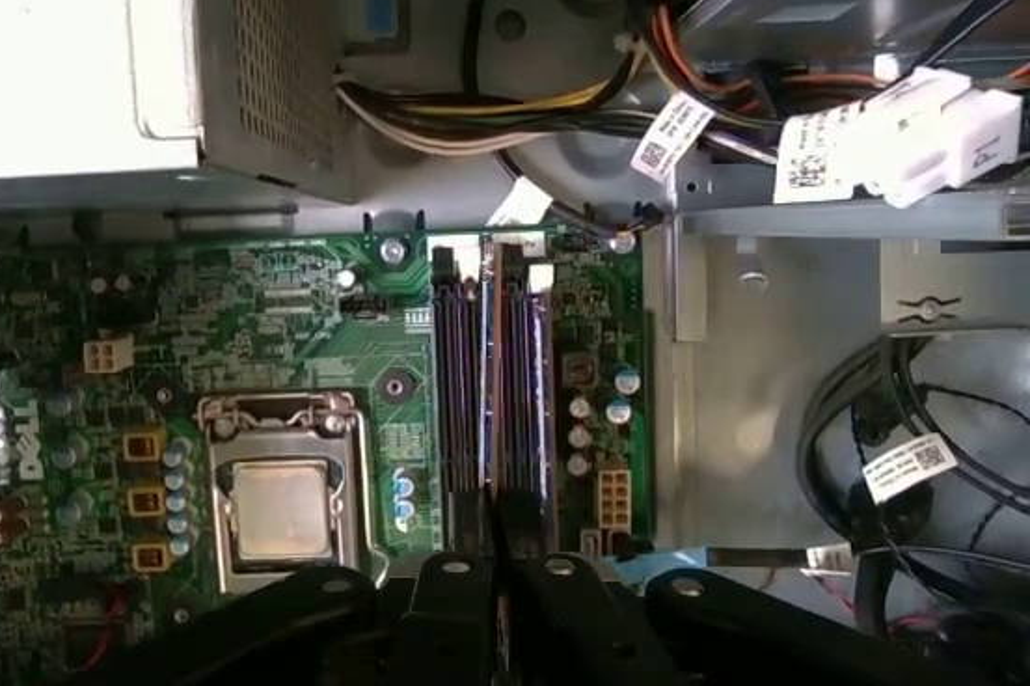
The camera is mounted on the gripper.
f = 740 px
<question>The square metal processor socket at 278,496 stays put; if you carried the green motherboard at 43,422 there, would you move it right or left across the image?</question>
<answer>Right</answer>
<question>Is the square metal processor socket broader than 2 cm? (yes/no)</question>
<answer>Yes</answer>
